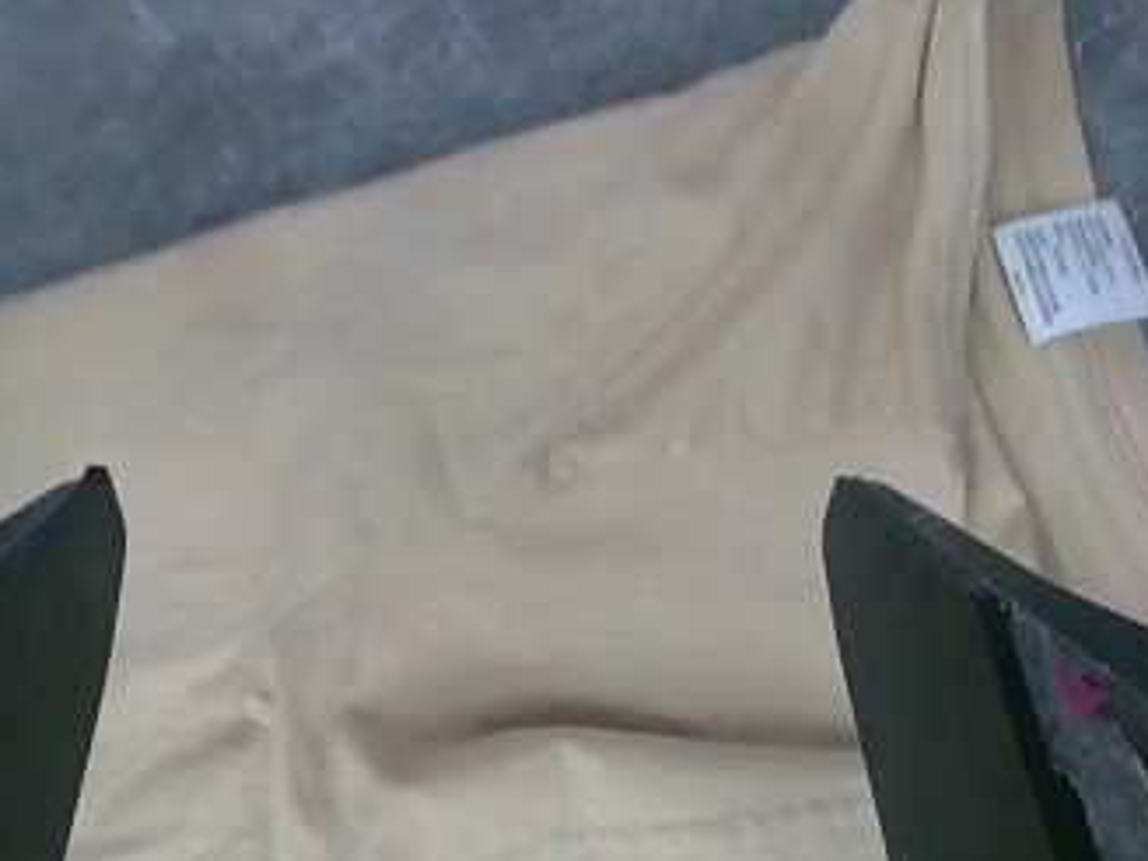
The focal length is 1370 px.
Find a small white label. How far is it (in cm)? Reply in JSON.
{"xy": [1072, 271], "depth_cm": 31.8}
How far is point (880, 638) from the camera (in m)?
0.130
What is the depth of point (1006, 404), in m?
0.327
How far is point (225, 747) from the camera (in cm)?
38.7
